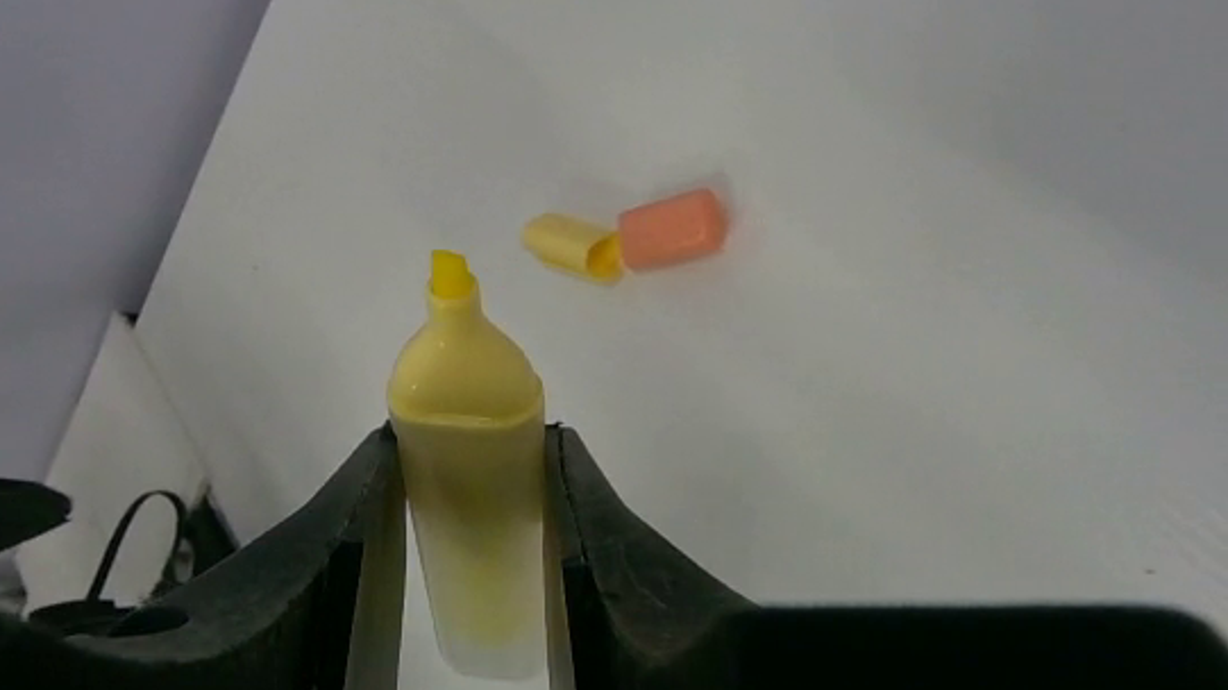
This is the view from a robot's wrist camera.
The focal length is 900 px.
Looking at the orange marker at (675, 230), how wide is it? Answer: 0.9 inches
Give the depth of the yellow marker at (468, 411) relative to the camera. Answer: 5.0 inches
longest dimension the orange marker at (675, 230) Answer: 1.7 inches
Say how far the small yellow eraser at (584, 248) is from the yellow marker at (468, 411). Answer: 9.4 inches
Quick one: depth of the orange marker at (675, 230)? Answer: 13.1 inches
